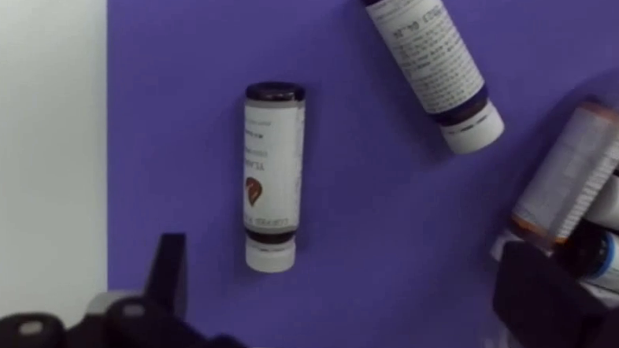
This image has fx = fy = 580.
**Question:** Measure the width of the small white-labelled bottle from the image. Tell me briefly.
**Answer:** About 2.5 cm across.

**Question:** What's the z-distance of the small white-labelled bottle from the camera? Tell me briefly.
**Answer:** Close to 23.5 cm.

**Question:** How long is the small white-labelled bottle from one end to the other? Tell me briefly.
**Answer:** Around 8.5 cm, longest side.

